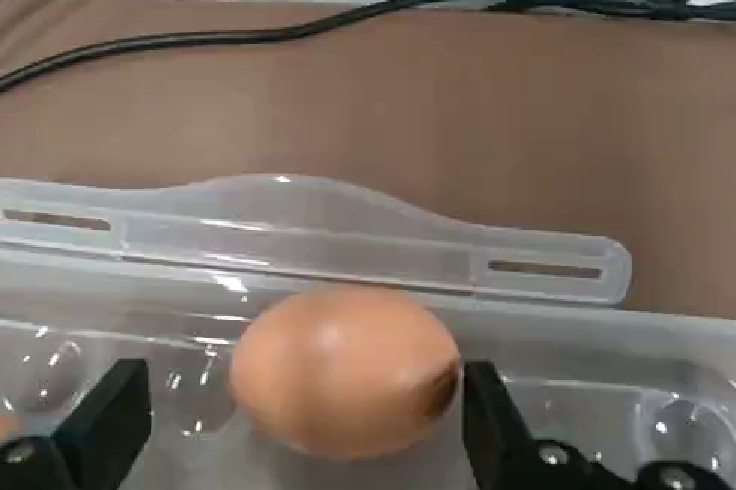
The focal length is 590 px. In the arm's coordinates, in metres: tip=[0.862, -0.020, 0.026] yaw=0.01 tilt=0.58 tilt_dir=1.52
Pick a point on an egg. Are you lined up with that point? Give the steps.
Egg: pixel (343, 372)
Where the gripper would land: (308, 373)
Error right in the image ~ 0.009 m
Error up in the image ~ -0.003 m
Image right, in the arm's axes = (cos(yaw), sin(yaw)) = (cos(0.01), sin(0.01)) = (1.000, 0.010)
Image up, in the arm's axes = (-sin(yaw), cos(yaw)) = (-0.010, 1.000)
Move = error right * image right + error up * image up = 0.009 * (1.000, 0.010) + (-0.003) * (-0.010, 1.000) = (0.009, -0.003) m
Goal = tip + move = (0.862, -0.020) + (0.009, -0.003) = (0.871, -0.023) m
Length of the move = sqrt(0.009**2 + (-0.003)**2) = 0.009 m
Lined up (within 0.02 m)? 0.009 < 0.02, so yes
